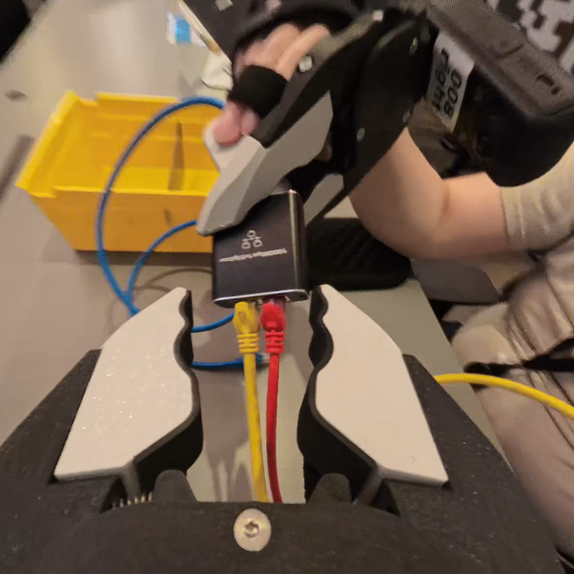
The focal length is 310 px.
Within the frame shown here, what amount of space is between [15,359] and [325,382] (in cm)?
36.3

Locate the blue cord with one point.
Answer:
(102, 206)

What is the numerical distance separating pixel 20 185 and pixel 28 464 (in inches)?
14.26

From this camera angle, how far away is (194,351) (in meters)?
0.334

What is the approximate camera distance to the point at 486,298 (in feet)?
2.010

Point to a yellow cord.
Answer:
(251, 381)

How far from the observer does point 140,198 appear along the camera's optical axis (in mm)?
331

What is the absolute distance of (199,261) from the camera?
1.357 ft

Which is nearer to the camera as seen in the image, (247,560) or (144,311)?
(247,560)

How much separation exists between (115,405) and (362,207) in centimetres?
38.3

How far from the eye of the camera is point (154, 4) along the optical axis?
1098mm

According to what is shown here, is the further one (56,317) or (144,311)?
(56,317)

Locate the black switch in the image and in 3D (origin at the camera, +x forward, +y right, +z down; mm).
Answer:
(259,256), at (167, -15, -15)

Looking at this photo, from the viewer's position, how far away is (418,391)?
0.267 ft

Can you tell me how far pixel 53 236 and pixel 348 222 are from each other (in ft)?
1.351

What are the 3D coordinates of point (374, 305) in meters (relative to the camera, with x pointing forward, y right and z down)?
(0.417, 0.112, 0.026)

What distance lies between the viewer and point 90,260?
38.5 cm

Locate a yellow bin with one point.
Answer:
(125, 179)

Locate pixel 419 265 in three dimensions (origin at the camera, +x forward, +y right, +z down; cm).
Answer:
(60.5, 24.0, -3.6)

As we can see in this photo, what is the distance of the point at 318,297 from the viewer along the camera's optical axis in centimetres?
12.3
